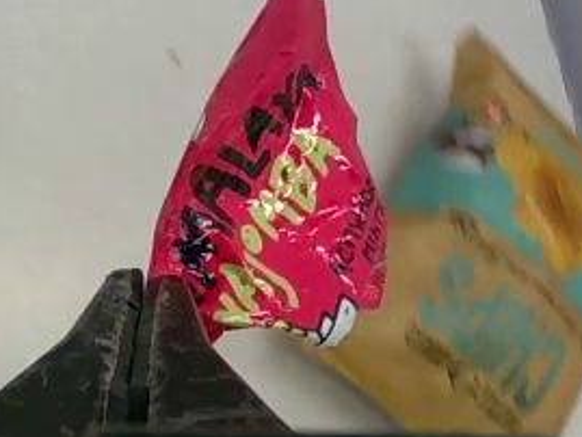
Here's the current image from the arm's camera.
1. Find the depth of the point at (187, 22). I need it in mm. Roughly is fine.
536
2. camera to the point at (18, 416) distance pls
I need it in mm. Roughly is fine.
82
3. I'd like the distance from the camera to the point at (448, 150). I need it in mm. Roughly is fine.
579
